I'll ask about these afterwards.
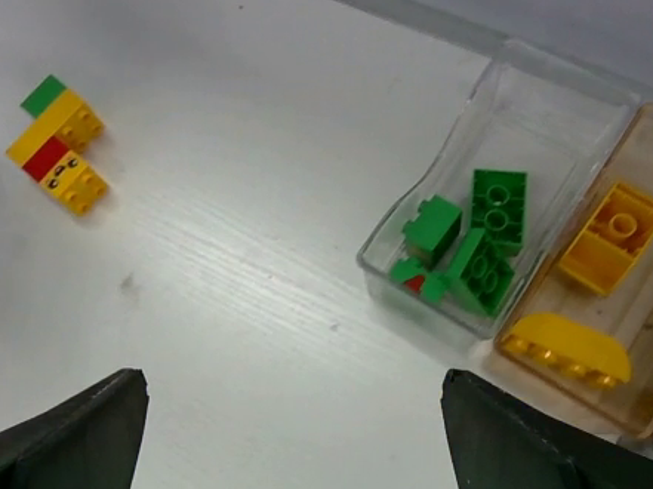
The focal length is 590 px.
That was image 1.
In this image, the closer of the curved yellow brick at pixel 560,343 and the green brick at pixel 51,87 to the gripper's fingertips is the curved yellow brick.
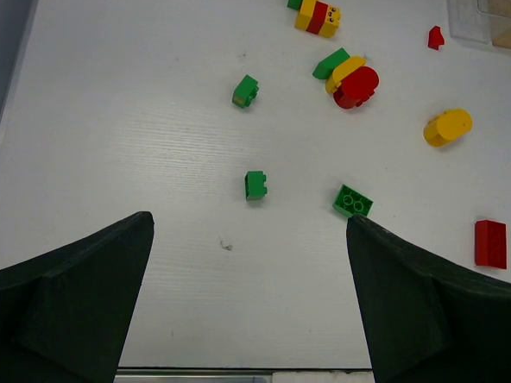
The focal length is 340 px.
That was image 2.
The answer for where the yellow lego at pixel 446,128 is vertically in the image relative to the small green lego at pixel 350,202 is up.
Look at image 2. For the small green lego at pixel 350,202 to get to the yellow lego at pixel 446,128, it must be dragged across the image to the right.
